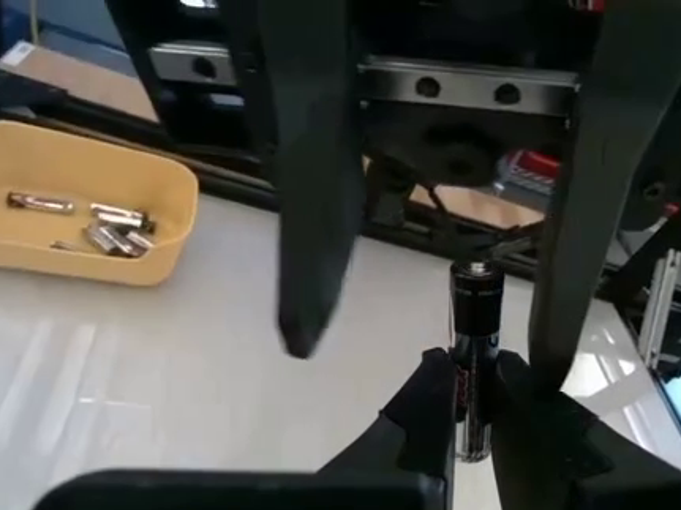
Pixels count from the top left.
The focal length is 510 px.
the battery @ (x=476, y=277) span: 4.0 cm
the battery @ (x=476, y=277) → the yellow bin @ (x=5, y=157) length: 45.1 cm
